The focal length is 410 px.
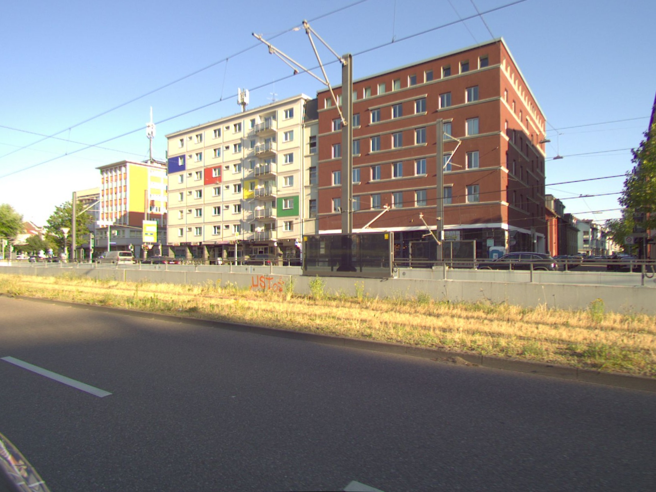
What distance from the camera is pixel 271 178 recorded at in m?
53.9

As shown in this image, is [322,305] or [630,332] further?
[322,305]

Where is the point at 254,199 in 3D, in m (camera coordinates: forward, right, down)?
(54.82, -9.84, -6.03)

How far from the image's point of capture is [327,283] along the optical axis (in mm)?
12163

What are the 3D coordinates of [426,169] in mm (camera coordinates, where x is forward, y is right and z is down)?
(41021, 9909, -7423)

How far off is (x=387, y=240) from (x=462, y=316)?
3.16 meters

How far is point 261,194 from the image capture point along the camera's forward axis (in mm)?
53426

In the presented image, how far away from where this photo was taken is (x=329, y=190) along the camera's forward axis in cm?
4797

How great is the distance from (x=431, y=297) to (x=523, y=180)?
42299 millimetres

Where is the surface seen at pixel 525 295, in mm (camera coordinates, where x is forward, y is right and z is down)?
(9115, 4406, 1072)

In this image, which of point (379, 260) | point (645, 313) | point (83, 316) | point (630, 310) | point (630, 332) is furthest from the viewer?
point (379, 260)

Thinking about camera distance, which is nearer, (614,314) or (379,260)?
(614,314)

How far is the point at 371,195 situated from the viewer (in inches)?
1763

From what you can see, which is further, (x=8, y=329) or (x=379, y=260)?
(x=379, y=260)

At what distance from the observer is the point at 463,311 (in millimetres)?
8860

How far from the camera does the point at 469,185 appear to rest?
38.8 metres

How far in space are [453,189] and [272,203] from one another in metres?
24.6

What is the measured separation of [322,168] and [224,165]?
18.0m

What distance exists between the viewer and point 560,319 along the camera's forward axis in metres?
7.68

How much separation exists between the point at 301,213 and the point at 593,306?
43.6 m

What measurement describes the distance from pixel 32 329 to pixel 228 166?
52.8 metres

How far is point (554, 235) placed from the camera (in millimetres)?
65150

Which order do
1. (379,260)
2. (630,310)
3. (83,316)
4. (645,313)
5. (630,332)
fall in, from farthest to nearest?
1. (379,260)
2. (83,316)
3. (630,310)
4. (645,313)
5. (630,332)
